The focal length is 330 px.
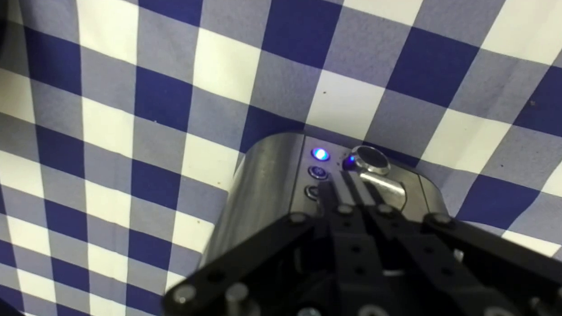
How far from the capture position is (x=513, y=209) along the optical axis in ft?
0.825

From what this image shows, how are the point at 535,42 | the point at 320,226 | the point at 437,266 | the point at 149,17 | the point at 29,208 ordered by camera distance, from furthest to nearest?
the point at 29,208 → the point at 149,17 → the point at 535,42 → the point at 320,226 → the point at 437,266

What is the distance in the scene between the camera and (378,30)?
20.8 cm

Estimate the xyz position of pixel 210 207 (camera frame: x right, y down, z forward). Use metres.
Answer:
(-0.063, 0.044, 0.298)

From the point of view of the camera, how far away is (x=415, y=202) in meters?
0.196

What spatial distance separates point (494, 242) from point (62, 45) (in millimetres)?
291

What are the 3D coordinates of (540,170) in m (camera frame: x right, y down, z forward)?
(0.184, 0.009, 0.234)

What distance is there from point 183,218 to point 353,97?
0.622ft

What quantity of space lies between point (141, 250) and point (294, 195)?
0.234 metres

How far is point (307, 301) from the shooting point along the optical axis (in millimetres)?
87

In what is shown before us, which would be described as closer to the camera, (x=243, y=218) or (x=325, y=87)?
(x=243, y=218)

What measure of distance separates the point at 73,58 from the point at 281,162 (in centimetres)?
18.1

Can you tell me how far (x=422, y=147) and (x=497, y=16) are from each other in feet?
0.299

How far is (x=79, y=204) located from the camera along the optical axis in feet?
1.058

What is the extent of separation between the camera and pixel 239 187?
0.196 m

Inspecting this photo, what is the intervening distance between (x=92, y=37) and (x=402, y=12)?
8.37 inches

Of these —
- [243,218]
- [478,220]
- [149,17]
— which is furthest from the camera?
[478,220]

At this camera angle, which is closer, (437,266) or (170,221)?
(437,266)

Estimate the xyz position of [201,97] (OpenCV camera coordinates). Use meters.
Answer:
(-0.059, -0.045, 0.248)

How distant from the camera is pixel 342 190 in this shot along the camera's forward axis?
147 millimetres

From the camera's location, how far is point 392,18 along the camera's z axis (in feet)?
0.667

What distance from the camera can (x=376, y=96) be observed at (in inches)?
8.94

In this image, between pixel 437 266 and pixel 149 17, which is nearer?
pixel 437 266
